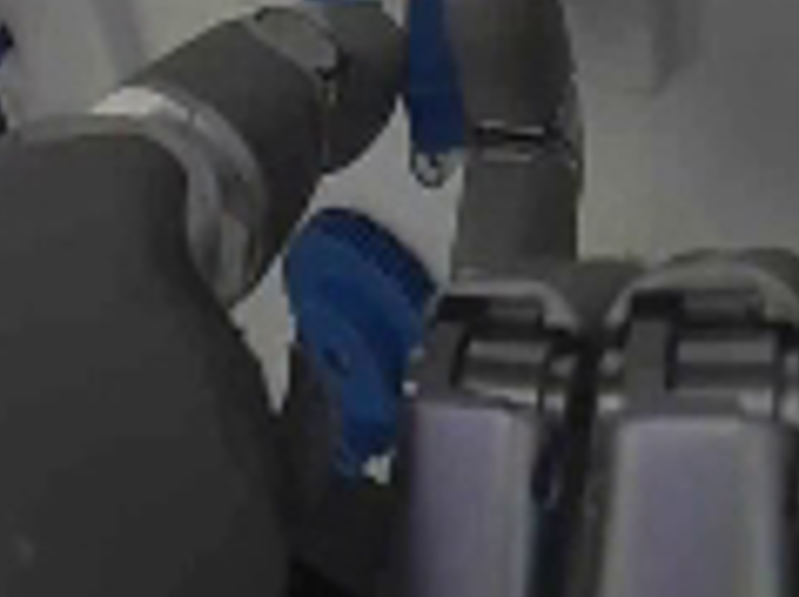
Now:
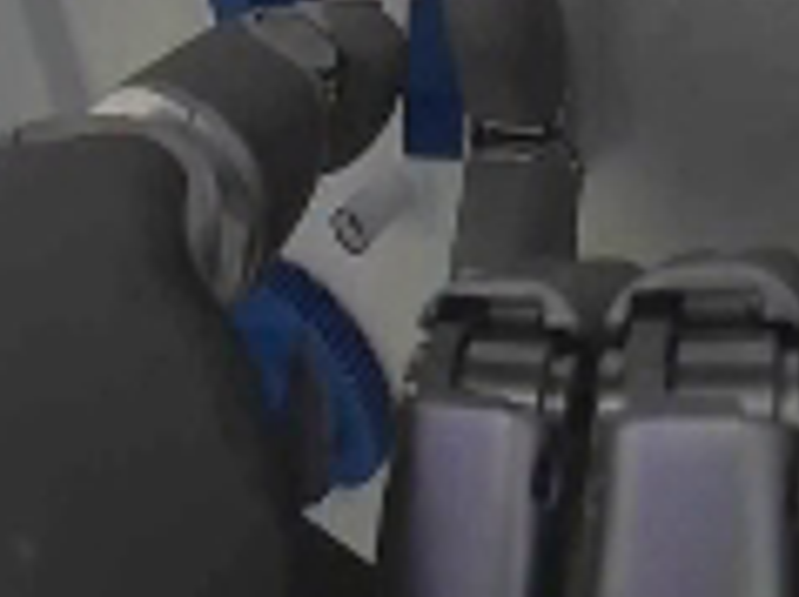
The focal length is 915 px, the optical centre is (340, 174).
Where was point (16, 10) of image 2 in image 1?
out of view
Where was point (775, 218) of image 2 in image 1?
out of view
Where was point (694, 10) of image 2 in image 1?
out of view
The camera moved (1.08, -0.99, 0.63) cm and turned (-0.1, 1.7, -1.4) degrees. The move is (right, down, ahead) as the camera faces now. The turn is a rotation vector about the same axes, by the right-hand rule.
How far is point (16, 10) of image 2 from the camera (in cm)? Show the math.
Match in image 1: out of view, so can't triangulate
Depth by eye ≈ 25.7 cm
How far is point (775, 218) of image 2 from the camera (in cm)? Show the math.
Match in image 1: out of view, so can't triangulate
Depth by eye ≈ 13.6 cm
